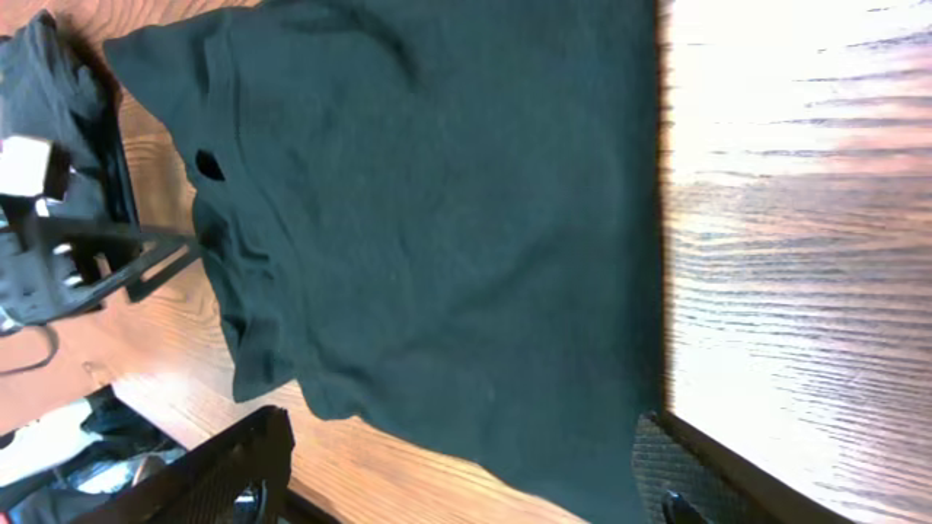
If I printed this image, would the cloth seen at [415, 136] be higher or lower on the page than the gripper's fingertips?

Higher

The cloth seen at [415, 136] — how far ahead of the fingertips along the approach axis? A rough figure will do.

17 cm

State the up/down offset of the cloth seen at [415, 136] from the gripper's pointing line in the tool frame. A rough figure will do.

Up by 3 cm

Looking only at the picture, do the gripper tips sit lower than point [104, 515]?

No

